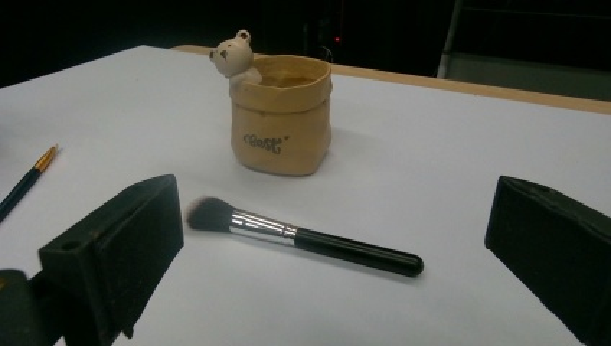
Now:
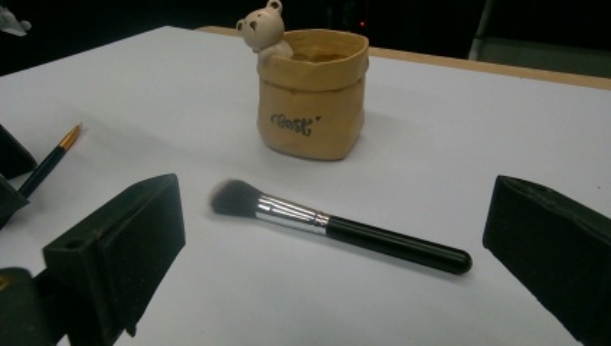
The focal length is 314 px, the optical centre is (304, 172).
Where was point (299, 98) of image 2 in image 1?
[268, 120]
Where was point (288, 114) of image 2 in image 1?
[259, 134]
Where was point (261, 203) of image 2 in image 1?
[234, 218]
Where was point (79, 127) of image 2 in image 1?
[55, 148]
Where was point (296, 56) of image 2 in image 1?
[265, 81]
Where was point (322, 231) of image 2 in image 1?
[290, 242]
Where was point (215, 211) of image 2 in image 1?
[191, 227]
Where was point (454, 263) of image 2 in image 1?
[409, 266]
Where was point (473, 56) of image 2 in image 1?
[442, 71]
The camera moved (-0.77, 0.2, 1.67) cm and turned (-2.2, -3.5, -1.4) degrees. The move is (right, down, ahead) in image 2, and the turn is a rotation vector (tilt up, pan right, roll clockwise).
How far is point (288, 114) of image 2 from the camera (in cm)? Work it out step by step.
Same point in image 1: (259, 134)
Lens distortion: small
Corrected for the turn = (259, 134) rotated by (2.2, 3.5, 1.4) degrees = (279, 121)
Disparity in x = 279 − 288 = -9 px, too small to triangulate
Depth by eye ≈ 21.5 cm
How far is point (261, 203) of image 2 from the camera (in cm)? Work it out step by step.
Same point in image 1: (234, 218)
Lens distortion: small
Corrected for the turn = (234, 218) rotated by (2.2, 3.5, 1.4) degrees = (253, 204)
Disparity in x = 253 − 261 = -8 px, too small to triangulate
Depth by eye ≈ 18.9 cm
